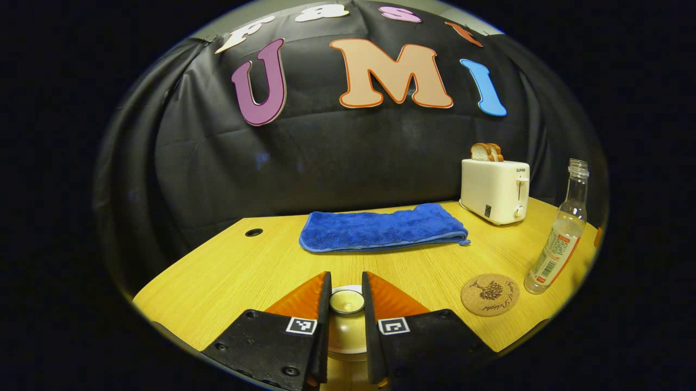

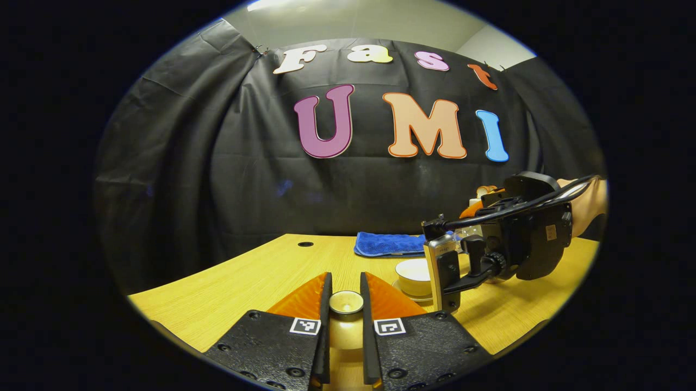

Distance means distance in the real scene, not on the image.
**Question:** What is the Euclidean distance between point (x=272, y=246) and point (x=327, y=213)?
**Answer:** ~0.263 metres

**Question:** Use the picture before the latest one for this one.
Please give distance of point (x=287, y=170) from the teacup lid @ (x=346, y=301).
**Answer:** It comes to 0.462 metres.

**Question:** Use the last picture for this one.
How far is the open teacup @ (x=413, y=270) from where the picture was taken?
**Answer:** That's 0.235 metres.

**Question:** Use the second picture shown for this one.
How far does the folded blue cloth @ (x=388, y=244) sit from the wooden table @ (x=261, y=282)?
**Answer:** Straight line: 0.325 metres.

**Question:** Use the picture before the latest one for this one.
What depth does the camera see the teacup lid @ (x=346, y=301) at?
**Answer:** 0.112 metres from the camera.

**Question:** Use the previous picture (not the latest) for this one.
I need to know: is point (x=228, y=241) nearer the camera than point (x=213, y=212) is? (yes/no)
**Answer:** yes

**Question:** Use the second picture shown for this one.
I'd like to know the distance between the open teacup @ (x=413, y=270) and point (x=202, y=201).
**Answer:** That's roughly 0.711 metres.

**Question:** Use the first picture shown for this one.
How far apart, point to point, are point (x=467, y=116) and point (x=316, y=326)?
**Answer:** I get 0.633 metres.

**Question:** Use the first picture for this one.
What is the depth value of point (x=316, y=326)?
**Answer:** It's 0.064 metres away.

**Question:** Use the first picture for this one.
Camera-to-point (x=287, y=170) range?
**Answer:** Roughly 0.494 metres from the viewpoint.

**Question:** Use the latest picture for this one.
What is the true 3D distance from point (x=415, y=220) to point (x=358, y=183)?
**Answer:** My estimate is 0.275 metres.

